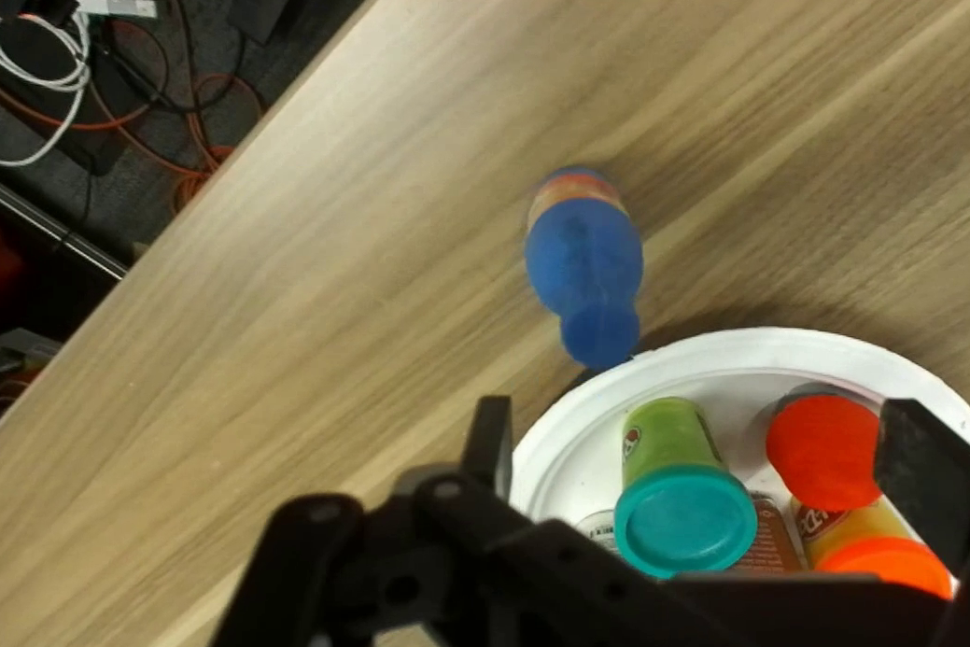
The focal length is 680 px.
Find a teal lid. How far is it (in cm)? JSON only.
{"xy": [682, 511], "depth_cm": 24.4}
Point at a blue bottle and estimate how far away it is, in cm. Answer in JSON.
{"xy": [583, 249], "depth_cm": 17.4}
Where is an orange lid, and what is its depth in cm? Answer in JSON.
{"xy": [894, 557], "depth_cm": 25.1}
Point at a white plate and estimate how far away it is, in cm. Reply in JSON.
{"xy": [733, 368], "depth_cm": 25.7}
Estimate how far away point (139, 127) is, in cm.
128.4
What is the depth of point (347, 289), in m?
0.26
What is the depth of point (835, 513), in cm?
27.4
